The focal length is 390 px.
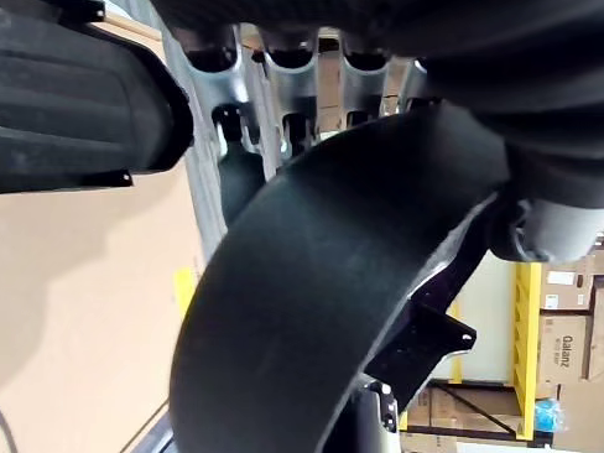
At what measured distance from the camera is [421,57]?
0.072 m

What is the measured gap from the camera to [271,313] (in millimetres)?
103

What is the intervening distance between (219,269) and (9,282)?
22.6 cm

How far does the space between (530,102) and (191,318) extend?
9.4cm

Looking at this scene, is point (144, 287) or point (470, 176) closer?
point (470, 176)

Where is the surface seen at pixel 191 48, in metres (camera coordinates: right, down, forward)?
(-0.030, -0.049, 0.111)

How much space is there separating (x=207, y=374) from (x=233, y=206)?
0.180 feet

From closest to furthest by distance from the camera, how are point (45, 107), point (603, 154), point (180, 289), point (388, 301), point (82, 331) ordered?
point (603, 154) < point (388, 301) < point (45, 107) < point (82, 331) < point (180, 289)

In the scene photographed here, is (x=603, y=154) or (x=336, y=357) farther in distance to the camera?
(x=336, y=357)

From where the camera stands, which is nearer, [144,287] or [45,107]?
[45,107]

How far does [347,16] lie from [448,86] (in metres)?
0.025

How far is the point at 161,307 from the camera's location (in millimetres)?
391

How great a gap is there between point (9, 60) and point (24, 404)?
0.699ft

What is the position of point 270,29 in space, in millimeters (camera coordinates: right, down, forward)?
(-8, -50, 100)

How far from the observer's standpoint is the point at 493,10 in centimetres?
5.5

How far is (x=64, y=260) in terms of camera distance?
0.974 ft

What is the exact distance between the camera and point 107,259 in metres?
0.332

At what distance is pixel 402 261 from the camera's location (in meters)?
0.100

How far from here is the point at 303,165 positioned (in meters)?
0.113

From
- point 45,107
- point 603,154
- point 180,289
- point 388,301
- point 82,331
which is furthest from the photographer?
point 180,289

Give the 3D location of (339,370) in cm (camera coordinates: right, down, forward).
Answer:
(1.0, 3.6, 9.7)

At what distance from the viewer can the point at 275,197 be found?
0.364ft

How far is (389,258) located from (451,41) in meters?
0.055
